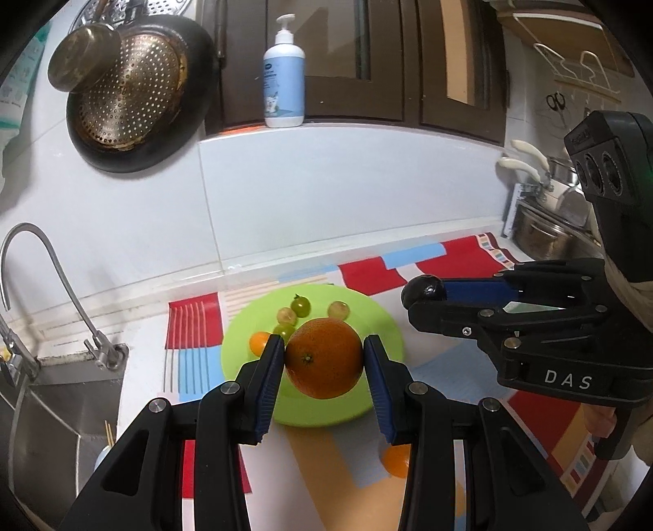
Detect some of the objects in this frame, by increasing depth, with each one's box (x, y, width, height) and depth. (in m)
- green plate: [221, 284, 183, 143]; 0.222 m
- green cherry tomato: [272, 323, 23, 21]; 0.294 m
- green cherry tomato: [290, 295, 21, 23]; 0.333 m

